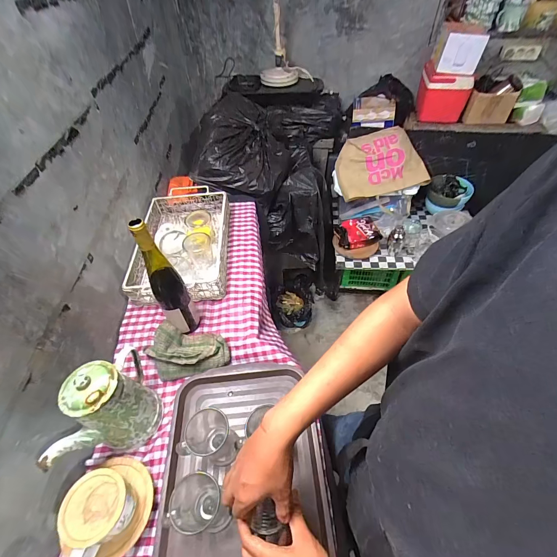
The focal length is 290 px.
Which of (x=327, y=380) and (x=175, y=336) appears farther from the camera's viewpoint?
(x=175, y=336)

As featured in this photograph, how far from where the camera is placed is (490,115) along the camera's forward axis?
1.50 metres

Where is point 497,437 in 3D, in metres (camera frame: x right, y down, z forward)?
(0.145, 0.105, 0.194)

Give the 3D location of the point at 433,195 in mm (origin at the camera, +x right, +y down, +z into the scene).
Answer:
(795, -426, 1509)

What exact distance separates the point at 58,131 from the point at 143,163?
419 millimetres

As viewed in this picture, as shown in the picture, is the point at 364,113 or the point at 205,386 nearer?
the point at 205,386

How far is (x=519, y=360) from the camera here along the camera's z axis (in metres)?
0.19

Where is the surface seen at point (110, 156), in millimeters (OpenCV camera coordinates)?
(-463, -336, 810)

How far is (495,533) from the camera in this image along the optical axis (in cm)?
19.2

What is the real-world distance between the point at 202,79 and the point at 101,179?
1.20 metres

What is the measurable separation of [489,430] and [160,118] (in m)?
1.41

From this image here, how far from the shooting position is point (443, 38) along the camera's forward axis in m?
1.57

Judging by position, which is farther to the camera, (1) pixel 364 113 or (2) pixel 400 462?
(1) pixel 364 113

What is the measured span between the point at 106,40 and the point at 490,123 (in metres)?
1.70

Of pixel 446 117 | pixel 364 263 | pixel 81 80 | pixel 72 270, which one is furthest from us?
pixel 446 117

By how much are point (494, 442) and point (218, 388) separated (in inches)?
23.19

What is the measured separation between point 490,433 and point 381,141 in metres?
1.45

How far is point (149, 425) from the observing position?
624mm

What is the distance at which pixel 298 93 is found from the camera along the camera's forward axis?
5.048ft

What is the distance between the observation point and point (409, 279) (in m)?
0.36

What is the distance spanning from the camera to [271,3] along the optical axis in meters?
1.14

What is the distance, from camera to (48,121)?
588 millimetres

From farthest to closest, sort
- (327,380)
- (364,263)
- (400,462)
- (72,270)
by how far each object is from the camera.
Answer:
(364,263) → (72,270) → (327,380) → (400,462)
